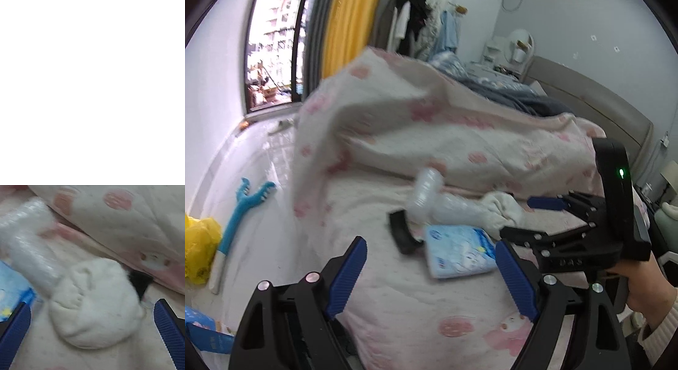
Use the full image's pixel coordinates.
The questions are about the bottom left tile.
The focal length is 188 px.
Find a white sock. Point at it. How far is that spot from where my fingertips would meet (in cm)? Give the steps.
Where the fingertips would meet: at (93, 302), depth ≈ 12.9 cm
White sock: at (98, 308), depth ≈ 11.8 cm
Ahead = object depth - fingertip depth = 11.8 - 12.9 = -1.1 cm
Right of the fingertips ≈ 0.3 cm
Down from the fingertips ≈ 0.1 cm
Straight-line distance = √(ahead² + right² + down²) = √((-1.1)² + 0.3² + 0.1²) = 1.1 cm
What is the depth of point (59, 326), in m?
0.123
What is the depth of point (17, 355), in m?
0.119
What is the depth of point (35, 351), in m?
0.123
